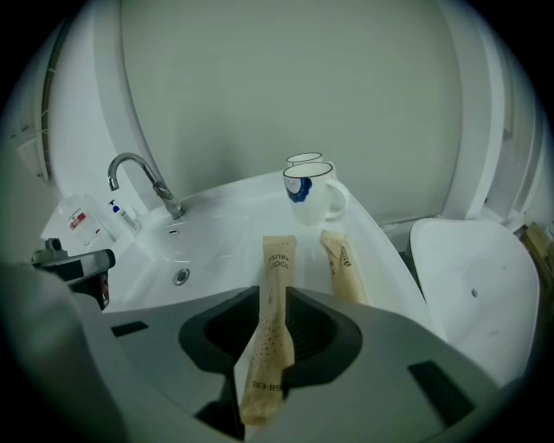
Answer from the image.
Q: Give the pixel coordinates of the white ceramic sink ledge.
A: (308, 259)
Q: please estimate depth for the spot at pixel (386, 192)
A: ~47.8 cm
Q: From the spot at pixel (356, 131), how far is the basin @ (204, 246)?
A: ~64.5 cm
Q: How far are the spot at pixel (273, 118) and the spot at pixel (200, 187) from each other?
A: ~42.7 cm
